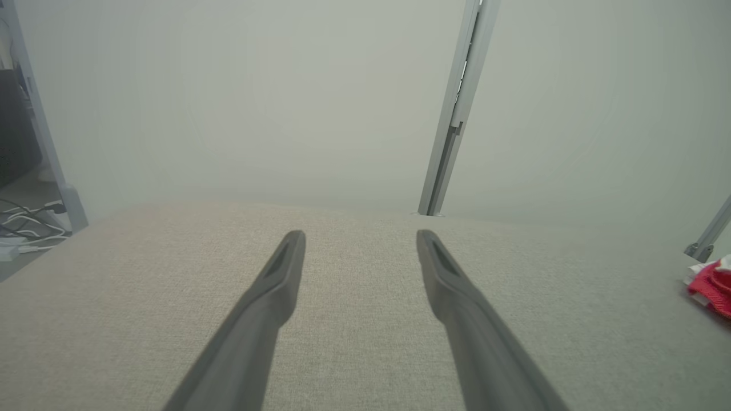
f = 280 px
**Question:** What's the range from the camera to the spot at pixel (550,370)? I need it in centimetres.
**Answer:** 23 centimetres

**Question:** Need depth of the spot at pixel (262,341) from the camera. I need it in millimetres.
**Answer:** 68 millimetres

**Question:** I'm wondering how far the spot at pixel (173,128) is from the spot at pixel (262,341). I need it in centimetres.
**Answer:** 79 centimetres

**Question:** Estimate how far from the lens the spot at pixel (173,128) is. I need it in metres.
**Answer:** 0.67 metres

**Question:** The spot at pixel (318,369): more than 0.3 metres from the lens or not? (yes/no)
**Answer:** no

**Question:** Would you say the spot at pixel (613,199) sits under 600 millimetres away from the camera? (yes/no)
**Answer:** no

